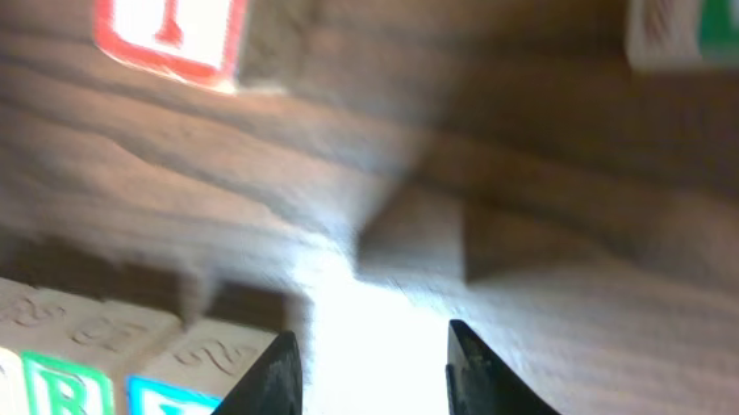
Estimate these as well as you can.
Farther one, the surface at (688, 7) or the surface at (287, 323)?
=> It's the surface at (287, 323).
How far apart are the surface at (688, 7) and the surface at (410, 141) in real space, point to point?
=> Close to 57mm.
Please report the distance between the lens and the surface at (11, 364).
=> Its depth is about 116mm.
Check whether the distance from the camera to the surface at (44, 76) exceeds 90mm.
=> yes
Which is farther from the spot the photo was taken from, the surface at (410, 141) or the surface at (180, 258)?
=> The surface at (180, 258) is the farther one.
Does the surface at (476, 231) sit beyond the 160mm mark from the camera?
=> no
